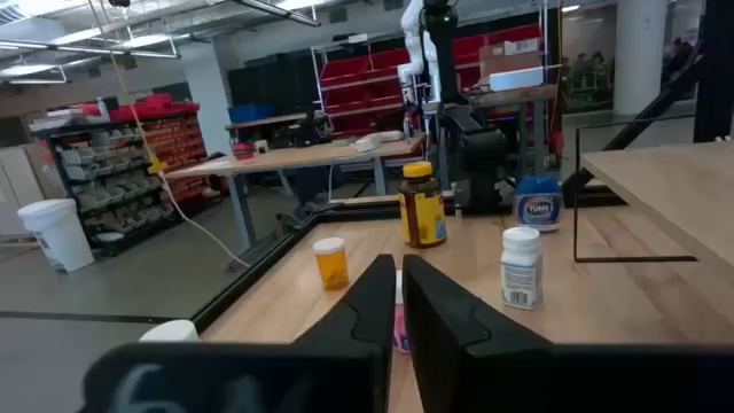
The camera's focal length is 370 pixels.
Query: Determine the left-right offset of the white cap @ 327,246 from the fingertips.
(1) left: 7.1 centimeters
(2) right: 7.1 centimeters
Result: 1
Query: How far is the small white bottle @ 521,239 in front of your fingers, counting only the direction they point?
(1) 27.6 centimeters
(2) 44.6 centimeters
(3) 17.1 centimeters
Result: 1
Query: Where does the small white bottle @ 521,239 sit laterally compared with the fingertips?
(1) right: 15.6 centimeters
(2) left: 15.6 centimeters
Result: 1
Query: Along the gripper's pointing direction, would the white cap @ 327,246 lie beyond a 20 centimeters advance?
(1) Yes
(2) No
Result: 1
